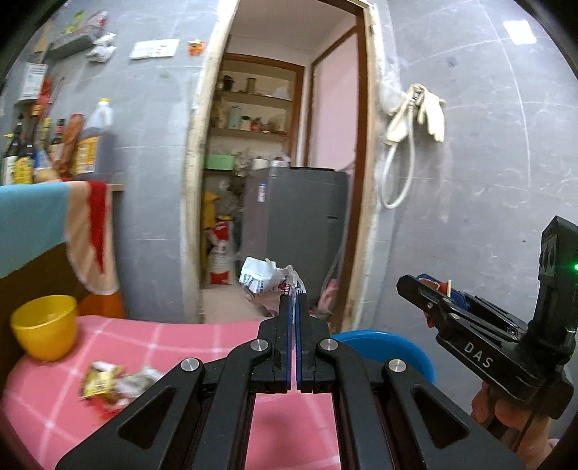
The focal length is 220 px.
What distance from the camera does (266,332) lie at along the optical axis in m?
0.089

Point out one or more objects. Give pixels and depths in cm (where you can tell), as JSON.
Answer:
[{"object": "pink checked table", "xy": [145, 340], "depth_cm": 27.5}, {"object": "crumpled white paper wrapper", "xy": [267, 277], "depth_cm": 11.5}, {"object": "yellow cup", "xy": [45, 325]}, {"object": "grey fridge", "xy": [300, 224], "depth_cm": 119.8}, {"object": "open doorway", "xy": [285, 181], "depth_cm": 110.5}, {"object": "towel-draped counter", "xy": [43, 217]}]

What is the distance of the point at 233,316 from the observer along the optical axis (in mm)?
1243

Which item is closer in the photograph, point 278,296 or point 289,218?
point 278,296

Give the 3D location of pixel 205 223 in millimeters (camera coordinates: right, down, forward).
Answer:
(-621, -142, 1533)

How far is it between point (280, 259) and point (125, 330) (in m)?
0.952

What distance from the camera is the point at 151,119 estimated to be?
0.517 meters

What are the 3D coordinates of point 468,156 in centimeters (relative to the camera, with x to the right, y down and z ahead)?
(61.8, -30.2, 53.6)

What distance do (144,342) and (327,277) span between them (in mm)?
1156

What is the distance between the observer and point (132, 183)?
54.5 centimetres

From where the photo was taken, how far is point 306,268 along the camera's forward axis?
4.201 ft

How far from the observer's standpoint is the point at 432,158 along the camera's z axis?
694mm

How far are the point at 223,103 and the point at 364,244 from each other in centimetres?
173.8

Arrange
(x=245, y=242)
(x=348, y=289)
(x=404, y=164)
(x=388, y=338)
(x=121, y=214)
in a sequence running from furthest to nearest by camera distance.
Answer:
(x=245, y=242)
(x=348, y=289)
(x=404, y=164)
(x=121, y=214)
(x=388, y=338)

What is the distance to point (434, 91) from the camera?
0.603m

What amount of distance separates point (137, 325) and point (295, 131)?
2.002m

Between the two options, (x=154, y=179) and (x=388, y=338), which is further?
(x=154, y=179)

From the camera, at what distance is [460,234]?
0.604 m
